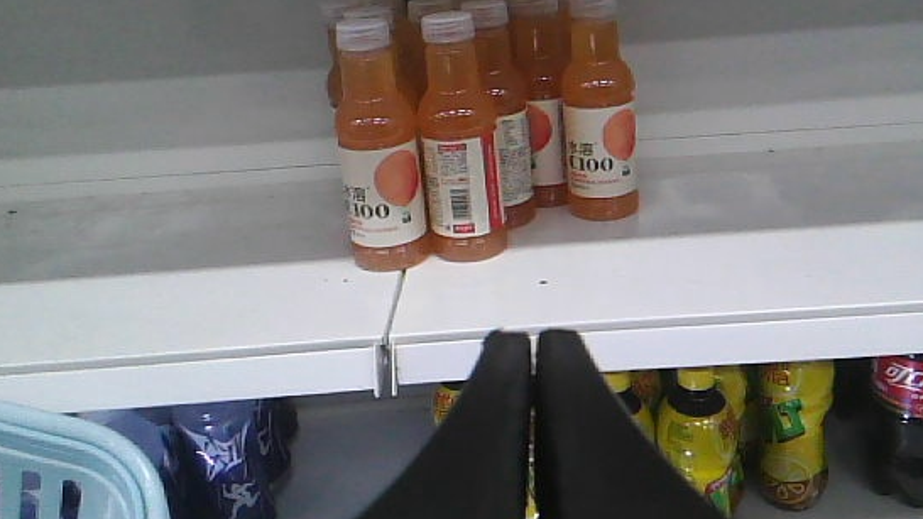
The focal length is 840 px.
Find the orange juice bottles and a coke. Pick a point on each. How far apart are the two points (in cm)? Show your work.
Orange juice bottles: at (480, 127), depth ≈ 64.9 cm
Coke: at (918, 398), depth ≈ 75.2 cm
Difference across the image ≈ 45.1 cm
Depth difference = 75.2 − 64.9 = 10.3 cm
Total distance = √(difference across the image² + depth difference²) = √(45.1² + 10.3²) = 46.3 cm
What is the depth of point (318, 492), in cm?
87.3
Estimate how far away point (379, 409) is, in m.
0.987
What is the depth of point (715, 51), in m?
0.856
